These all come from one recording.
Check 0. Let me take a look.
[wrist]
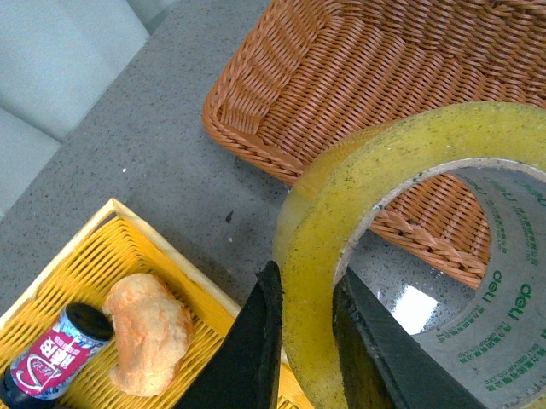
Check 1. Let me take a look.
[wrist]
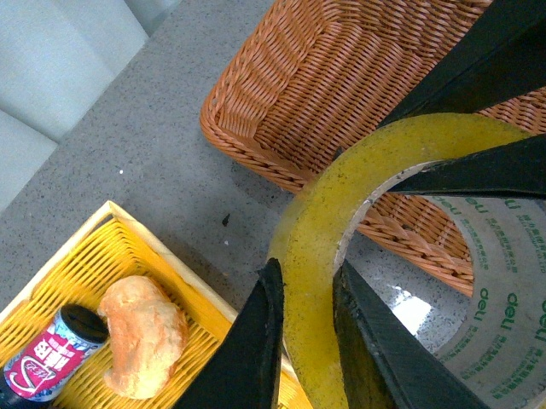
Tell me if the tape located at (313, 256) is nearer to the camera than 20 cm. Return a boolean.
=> True
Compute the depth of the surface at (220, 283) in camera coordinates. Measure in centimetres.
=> 31.8 cm
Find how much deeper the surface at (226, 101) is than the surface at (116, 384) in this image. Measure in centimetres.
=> 4.3 cm
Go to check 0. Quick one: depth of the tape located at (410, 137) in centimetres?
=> 8.7 cm
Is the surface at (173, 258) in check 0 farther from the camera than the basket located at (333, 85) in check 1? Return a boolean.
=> False
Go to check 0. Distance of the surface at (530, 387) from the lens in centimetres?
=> 10.5 cm
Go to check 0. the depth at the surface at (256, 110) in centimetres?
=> 33.3 cm
